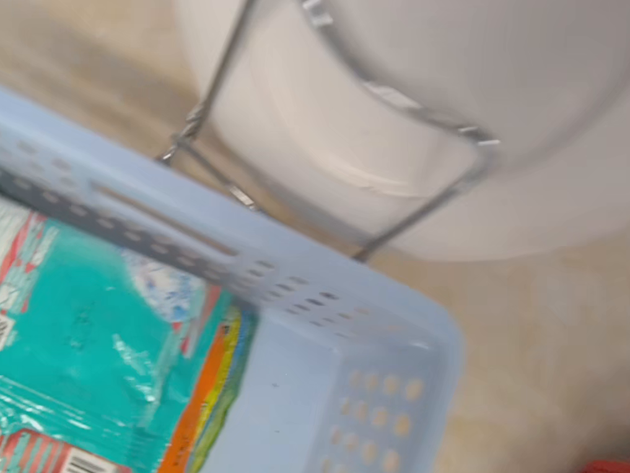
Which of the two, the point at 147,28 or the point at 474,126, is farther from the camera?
the point at 147,28

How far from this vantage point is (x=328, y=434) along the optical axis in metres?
0.214

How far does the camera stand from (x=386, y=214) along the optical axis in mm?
172

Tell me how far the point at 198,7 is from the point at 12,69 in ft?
0.427

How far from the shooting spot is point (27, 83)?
20.5 cm

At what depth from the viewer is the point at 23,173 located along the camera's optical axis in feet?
0.512

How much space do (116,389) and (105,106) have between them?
5.89 inches

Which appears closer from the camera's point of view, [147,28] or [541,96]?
[541,96]

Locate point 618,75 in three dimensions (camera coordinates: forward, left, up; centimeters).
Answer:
(12.7, -6.8, 3.4)

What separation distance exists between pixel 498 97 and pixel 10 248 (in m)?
0.171

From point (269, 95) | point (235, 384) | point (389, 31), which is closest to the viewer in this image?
point (389, 31)

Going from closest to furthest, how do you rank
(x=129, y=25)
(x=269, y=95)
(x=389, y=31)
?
(x=389, y=31) < (x=269, y=95) < (x=129, y=25)

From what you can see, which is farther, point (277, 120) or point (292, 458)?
point (292, 458)

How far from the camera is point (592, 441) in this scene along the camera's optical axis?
0.284m

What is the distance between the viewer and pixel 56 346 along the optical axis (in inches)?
5.52

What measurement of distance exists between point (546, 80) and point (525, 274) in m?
0.182

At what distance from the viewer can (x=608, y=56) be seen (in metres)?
0.126

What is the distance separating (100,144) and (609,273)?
12.21 inches

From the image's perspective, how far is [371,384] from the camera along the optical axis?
202 mm

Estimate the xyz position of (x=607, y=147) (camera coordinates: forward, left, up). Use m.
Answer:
(0.136, -0.072, 0.020)

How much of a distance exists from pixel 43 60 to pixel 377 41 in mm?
186

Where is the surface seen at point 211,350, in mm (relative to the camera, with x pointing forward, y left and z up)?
(177, 46, -47)

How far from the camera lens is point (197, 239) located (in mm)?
163
